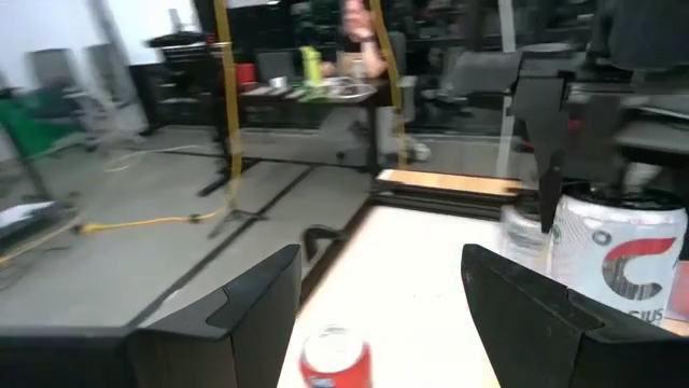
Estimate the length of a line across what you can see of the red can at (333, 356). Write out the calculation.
Physical size ≈ 5.8 cm
Edge pixels: (301, 356), (370, 356)
Apparent size = 370 - 301 = 69 px
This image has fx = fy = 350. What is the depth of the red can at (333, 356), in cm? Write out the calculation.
Depth = focal length * physical size / apparent size = 350 * 5.8 / 69 = 29.4 cm
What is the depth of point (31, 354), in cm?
3.6
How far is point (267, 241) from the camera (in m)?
2.216
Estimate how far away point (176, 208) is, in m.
2.767
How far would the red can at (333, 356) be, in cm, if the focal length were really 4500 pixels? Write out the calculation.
Depth = focal length * physical size / apparent size = 4500 * 5.8 / 69 = 378.3 cm
